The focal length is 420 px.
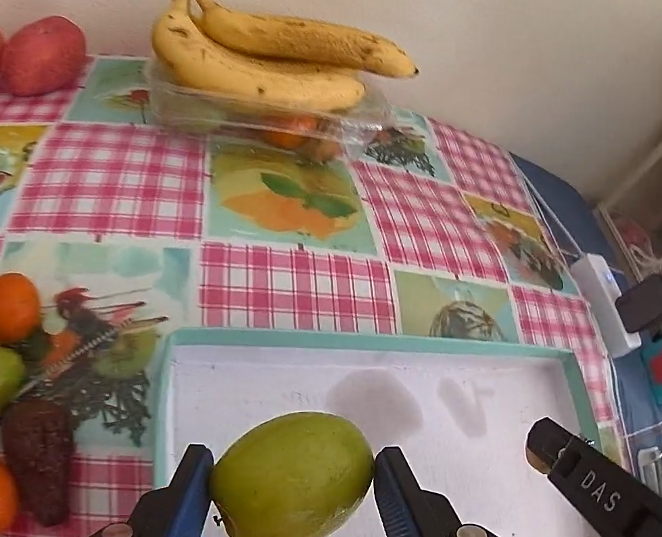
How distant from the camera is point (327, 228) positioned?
0.886 feet

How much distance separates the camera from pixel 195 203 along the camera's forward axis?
24.1 centimetres

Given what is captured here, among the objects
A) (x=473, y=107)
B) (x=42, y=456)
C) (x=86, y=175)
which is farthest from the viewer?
(x=473, y=107)

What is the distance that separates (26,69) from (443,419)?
15.41 inches

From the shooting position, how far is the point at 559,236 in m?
0.43

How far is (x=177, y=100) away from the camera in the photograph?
0.782ft

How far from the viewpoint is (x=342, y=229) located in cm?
27.5

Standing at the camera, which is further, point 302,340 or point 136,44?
point 136,44

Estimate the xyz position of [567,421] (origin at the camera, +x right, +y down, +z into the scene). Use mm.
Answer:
(181, 104, 260)

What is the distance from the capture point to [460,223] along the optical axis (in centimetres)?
34.0

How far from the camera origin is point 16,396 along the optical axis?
0.471 feet

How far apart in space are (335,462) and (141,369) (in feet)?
0.40

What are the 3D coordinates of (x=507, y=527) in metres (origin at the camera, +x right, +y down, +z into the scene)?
(0.111, 0.147, 0.196)

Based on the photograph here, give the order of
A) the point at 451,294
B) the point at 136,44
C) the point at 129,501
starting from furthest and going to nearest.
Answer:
the point at 136,44 → the point at 451,294 → the point at 129,501

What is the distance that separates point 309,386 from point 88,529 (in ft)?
0.42

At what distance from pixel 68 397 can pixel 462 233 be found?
299 mm

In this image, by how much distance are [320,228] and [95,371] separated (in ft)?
0.53

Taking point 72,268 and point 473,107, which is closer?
point 72,268

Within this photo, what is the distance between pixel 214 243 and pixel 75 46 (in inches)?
8.81

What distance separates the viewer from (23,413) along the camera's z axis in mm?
120

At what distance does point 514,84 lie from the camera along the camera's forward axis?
437 mm

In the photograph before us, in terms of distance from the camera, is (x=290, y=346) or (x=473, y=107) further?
(x=473, y=107)

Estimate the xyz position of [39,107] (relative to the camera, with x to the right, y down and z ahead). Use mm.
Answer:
(-227, -144, 259)
